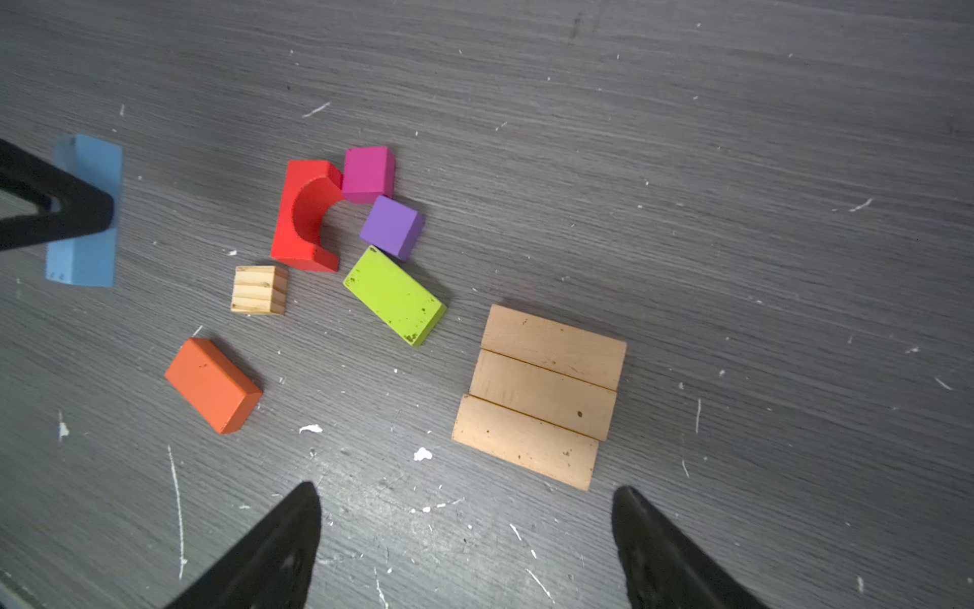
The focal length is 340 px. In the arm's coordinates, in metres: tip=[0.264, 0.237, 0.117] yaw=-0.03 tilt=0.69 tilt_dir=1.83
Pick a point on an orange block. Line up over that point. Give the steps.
Orange block: at (204, 375)
Where the gripper would land: (503, 440)
Error right in the picture ≈ -0.192 m
Error up in the picture ≈ 0.032 m
Picture right, in the arm's axes = (cos(yaw), sin(yaw)) = (cos(-0.03), sin(-0.03)) = (1.000, -0.030)
Picture up, in the arm's axes = (-sin(yaw), cos(yaw)) = (0.030, 1.000)
Move = error right × picture right + error up × picture up = -0.192 × (1.000, -0.030) + 0.032 × (0.030, 1.000) = (-0.191, 0.038) m
Target = tip + move = (0.264, 0.237) + (-0.191, 0.038) = (0.073, 0.275) m
Length of the move = √((-0.191)² + 0.038²) = 0.195 m
Lined up before moving (within 0.02 m)? 0.195 ≥ 0.02, so no
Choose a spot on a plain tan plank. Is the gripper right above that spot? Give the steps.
Plain tan plank: at (495, 430)
Where the gripper would land: (503, 440)
Error right in the picture ≈ -0.005 m
Error up in the picture ≈ 0.005 m
Picture right, in the arm's axes = (cos(yaw), sin(yaw)) = (cos(-0.03), sin(-0.03)) = (1.000, -0.030)
Picture up, in the arm's axes = (-sin(yaw), cos(yaw)) = (0.030, 1.000)
Move = error right × picture right + error up × picture up = -0.005 × (1.000, -0.030) + 0.005 × (0.030, 1.000) = (-0.005, 0.005) m
Target = tip + move = (0.264, 0.237) + (-0.005, 0.005) = (0.259, 0.242) m
Length of the move = √((-0.005)² + 0.005²) = 0.007 m
Lined up (within 0.02 m)? 0.007 < 0.02, so yes
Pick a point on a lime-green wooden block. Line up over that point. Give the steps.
Lime-green wooden block: at (390, 293)
Where the gripper would land: (503, 440)
Error right in the picture ≈ -0.066 m
Error up in the picture ≈ 0.078 m
Picture right, in the arm's axes = (cos(yaw), sin(yaw)) = (cos(-0.03), sin(-0.03)) = (1.000, -0.030)
Picture up, in the arm's axes = (-sin(yaw), cos(yaw)) = (0.030, 1.000)
Move = error right × picture right + error up × picture up = -0.066 × (1.000, -0.030) + 0.078 × (0.030, 1.000) = (-0.064, 0.080) m
Target = tip + move = (0.264, 0.237) + (-0.064, 0.080) = (0.200, 0.317) m
Length of the move = √((-0.064)² + 0.080²) = 0.102 m
Lined up before moving (within 0.02 m)? 0.102 ≥ 0.02, so no
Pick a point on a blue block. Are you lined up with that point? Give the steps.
Blue block: at (82, 257)
Where the gripper would land: (503, 440)
Error right in the picture ≈ -0.171 m
Error up in the picture ≈ 0.080 m
Picture right, in the arm's axes = (cos(yaw), sin(yaw)) = (cos(-0.03), sin(-0.03)) = (1.000, -0.030)
Picture up, in the arm's axes = (-sin(yaw), cos(yaw)) = (0.030, 1.000)
Move = error right × picture right + error up × picture up = -0.171 × (1.000, -0.030) + 0.080 × (0.030, 1.000) = (-0.169, 0.085) m
Target = tip + move = (0.264, 0.237) + (-0.169, 0.085) = (0.095, 0.322) m
Length of the move = √((-0.169)² + 0.085²) = 0.189 m
Lined up (within 0.02 m)? 0.189 ≥ 0.02, so no
